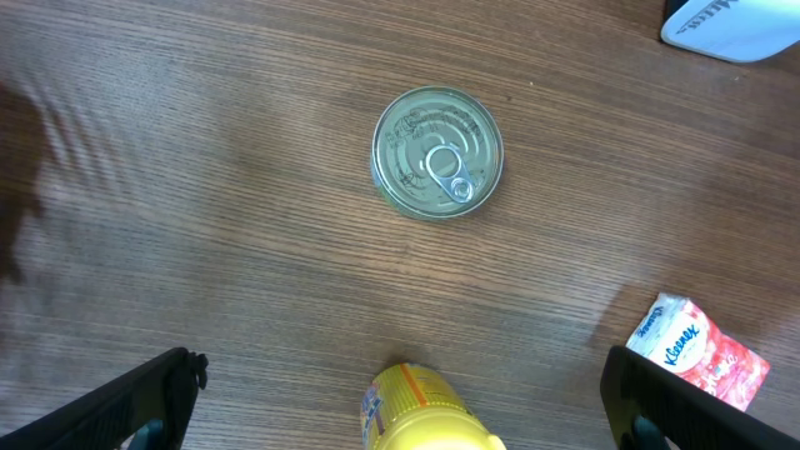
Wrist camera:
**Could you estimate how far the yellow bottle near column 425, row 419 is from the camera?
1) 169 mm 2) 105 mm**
1

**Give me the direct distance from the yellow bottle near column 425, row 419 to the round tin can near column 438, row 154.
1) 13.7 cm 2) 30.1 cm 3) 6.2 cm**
1

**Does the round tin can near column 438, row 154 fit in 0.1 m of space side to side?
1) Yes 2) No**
1

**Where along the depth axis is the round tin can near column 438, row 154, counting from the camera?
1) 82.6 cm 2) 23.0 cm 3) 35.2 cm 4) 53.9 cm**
2

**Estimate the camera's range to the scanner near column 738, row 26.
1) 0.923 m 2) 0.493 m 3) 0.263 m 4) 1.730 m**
3

